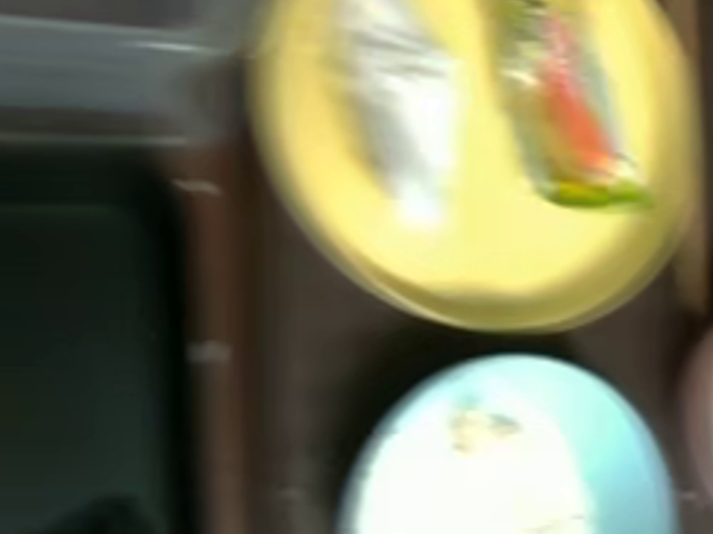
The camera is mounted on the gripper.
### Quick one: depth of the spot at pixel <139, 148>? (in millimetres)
355 mm

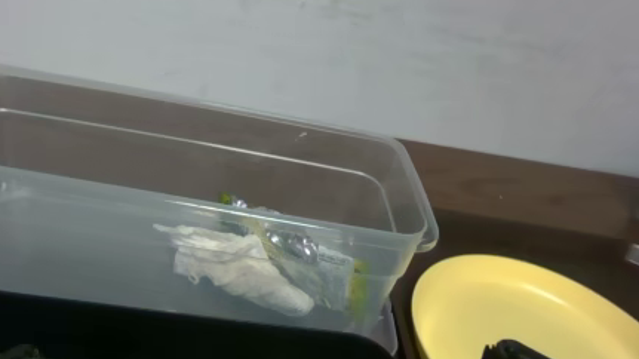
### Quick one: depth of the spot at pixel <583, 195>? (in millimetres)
612 mm

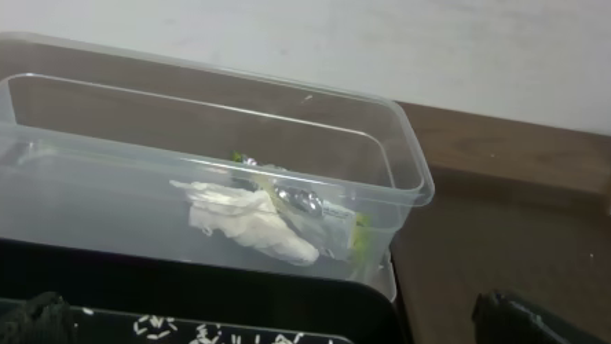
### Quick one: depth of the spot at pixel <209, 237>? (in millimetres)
282 mm

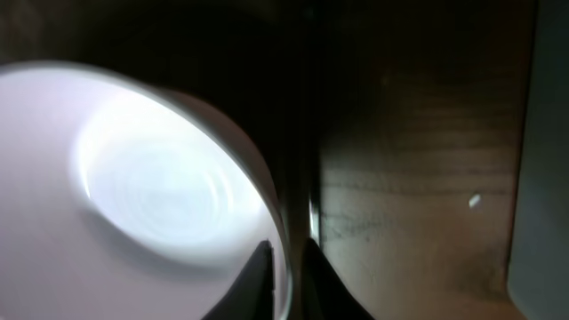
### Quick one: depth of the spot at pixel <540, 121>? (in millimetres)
106 mm

